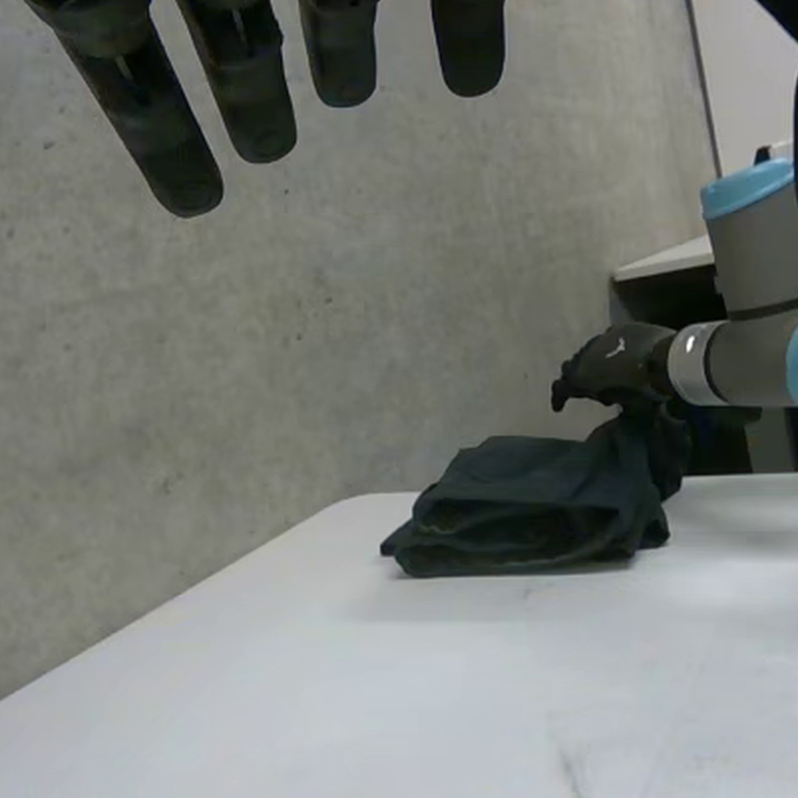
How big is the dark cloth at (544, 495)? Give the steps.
Actual size ≈ 23.4 cm
Edge pixels: (415, 514), (681, 476)
Size in the image = √((681 − 415)² + (514 − 476)²) = 269 px
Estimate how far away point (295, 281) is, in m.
0.958
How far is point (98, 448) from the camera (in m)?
0.724
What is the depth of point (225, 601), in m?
0.723
